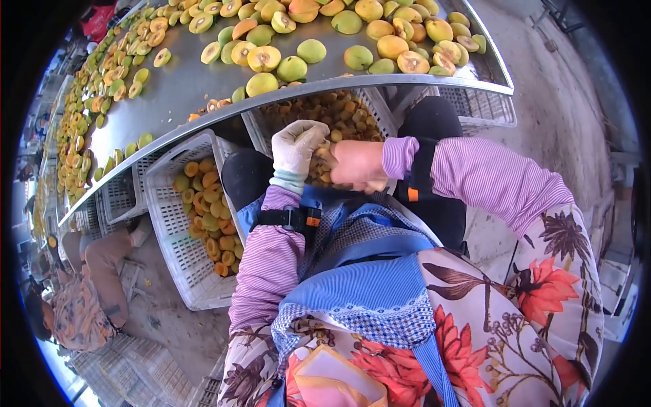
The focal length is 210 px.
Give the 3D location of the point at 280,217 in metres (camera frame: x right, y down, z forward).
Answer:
(-0.072, 0.003, 0.295)

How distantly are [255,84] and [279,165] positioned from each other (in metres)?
0.19

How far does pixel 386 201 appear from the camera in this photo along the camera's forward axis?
15.38 inches

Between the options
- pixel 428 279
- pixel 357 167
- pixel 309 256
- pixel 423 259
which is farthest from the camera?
pixel 309 256

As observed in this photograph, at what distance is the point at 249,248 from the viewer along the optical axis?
0.29 meters

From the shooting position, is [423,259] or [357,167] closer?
[423,259]

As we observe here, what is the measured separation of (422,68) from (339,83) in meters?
0.18

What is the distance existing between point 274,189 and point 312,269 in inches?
6.19

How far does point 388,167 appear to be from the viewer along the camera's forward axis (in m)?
0.23

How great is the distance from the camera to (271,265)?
28.0 cm

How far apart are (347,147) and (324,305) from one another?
0.19 meters

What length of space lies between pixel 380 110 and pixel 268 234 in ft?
1.41

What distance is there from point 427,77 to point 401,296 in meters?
0.38

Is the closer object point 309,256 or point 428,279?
point 428,279

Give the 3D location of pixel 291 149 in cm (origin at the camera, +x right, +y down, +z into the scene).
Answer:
(-5.4, -9.2, 27.6)

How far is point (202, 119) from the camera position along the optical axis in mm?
323

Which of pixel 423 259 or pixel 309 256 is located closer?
pixel 423 259

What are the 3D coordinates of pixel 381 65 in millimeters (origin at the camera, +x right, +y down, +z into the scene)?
(101, -297, 326)

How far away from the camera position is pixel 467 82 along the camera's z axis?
30.6 cm

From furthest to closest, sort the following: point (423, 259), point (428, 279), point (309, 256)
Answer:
1. point (309, 256)
2. point (423, 259)
3. point (428, 279)

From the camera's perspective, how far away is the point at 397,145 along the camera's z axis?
21.9cm

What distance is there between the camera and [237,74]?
361 mm

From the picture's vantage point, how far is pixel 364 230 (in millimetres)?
338
